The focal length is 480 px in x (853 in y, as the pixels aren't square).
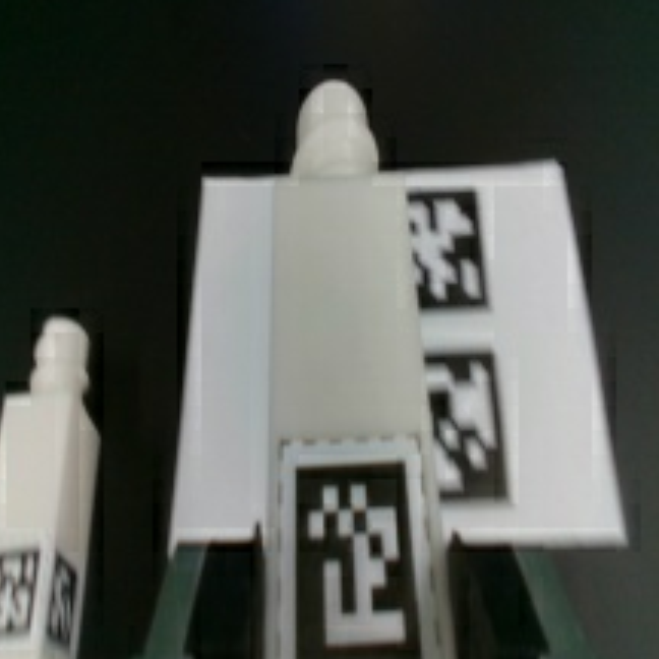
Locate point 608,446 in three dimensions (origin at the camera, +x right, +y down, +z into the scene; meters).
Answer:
(0.135, 0.032, 0.235)

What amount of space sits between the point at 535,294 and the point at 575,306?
0.067 ft

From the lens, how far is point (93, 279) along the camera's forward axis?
0.875 feet

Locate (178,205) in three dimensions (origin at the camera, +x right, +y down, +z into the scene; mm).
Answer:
(-88, -41, 281)

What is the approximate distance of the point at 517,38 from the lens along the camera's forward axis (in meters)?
0.318

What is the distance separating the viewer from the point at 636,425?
0.782 feet

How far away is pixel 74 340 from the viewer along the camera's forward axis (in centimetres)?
23.0

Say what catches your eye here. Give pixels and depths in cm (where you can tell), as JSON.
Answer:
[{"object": "marker board", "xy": [486, 297], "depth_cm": 26.0}, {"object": "white plastic block leg", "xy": [340, 327]}]

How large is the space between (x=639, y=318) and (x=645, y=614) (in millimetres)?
89

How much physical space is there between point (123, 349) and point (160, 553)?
6.8 centimetres

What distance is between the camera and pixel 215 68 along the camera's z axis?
0.313 metres

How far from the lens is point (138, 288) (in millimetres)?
264

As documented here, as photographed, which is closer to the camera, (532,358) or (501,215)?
(532,358)

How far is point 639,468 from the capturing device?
23.2 cm

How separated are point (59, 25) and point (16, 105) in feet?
0.146

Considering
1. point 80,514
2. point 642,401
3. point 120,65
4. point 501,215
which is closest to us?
point 80,514

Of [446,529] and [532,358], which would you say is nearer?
[446,529]

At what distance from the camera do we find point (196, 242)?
273mm
